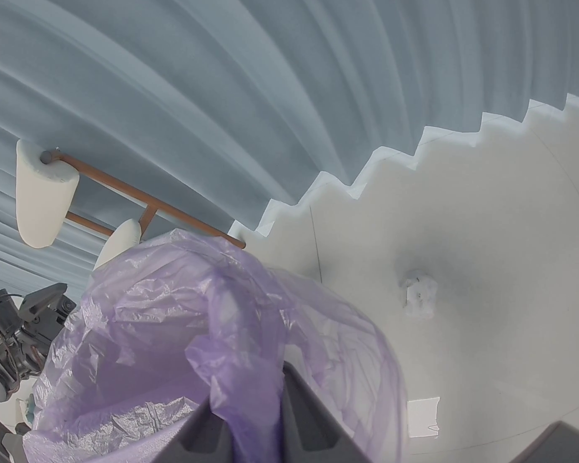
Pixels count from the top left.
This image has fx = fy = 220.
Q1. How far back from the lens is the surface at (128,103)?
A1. ~41.5 centimeters

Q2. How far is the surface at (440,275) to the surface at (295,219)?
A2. ~48.3 centimeters

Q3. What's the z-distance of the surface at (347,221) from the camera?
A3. ~65.6 centimeters

